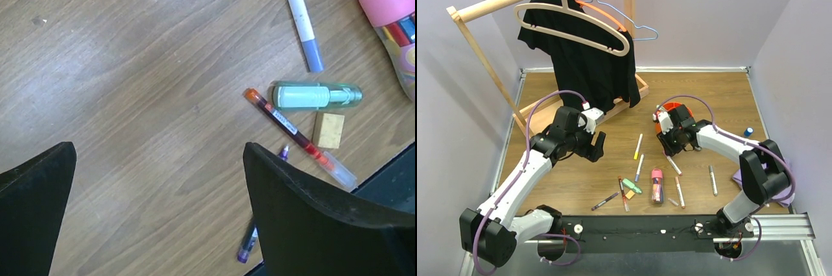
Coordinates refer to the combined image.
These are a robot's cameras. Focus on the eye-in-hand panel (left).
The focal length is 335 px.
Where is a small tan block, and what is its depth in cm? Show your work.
Location: (328, 130)
Endpoints: (324, 148), (330, 112)
Size in pixels = sqrt((330 - 324)**2 + (148 - 112)**2) = 36 px
True size ~ 3.4 cm
Distance from the camera = focal length * true size / size in pixels = 335 * 3.4 / 36 = 31.6 cm
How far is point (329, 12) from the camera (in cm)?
30.5
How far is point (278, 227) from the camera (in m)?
0.105
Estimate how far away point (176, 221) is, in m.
0.310
